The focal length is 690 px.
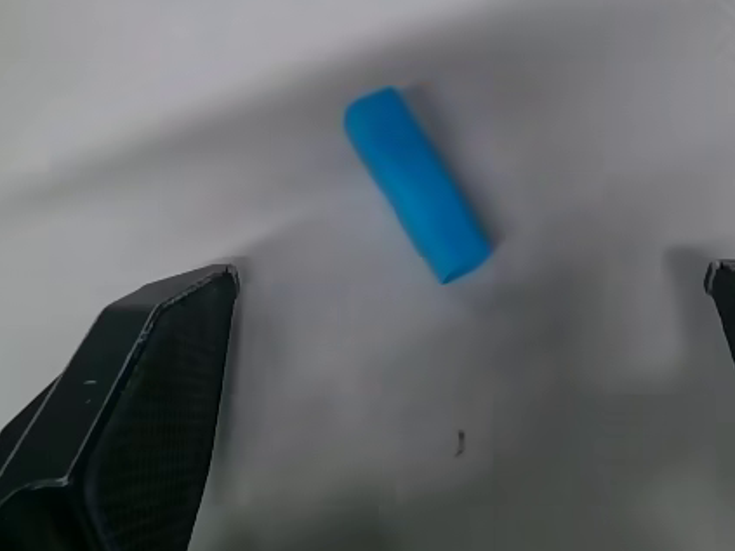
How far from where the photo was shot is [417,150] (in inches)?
4.39

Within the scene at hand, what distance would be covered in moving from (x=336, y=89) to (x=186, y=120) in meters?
0.027

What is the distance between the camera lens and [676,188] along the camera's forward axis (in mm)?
121

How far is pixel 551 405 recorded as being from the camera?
0.342 feet

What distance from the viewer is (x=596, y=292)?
11.1cm

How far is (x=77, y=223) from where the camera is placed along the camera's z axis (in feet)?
0.357

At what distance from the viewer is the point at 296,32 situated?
126mm

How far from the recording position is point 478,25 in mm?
131

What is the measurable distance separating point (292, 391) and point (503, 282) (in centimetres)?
3.8

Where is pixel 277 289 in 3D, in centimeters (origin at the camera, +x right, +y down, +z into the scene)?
(-1.4, 0.2, 10.8)

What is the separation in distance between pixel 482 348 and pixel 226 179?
50mm

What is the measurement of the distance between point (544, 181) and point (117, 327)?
76 millimetres

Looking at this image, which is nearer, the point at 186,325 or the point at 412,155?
the point at 186,325

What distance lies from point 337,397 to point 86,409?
4.5 centimetres

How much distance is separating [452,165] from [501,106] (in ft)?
0.053

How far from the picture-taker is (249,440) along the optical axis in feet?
0.324

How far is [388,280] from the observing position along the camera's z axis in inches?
4.31

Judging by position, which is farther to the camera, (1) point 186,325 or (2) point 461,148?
(2) point 461,148

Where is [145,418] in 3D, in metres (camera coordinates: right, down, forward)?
(-0.022, 0.014, 0.069)

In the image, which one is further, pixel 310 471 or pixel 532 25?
pixel 532 25

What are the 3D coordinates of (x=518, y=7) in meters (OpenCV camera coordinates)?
(0.030, -0.053, 0.134)
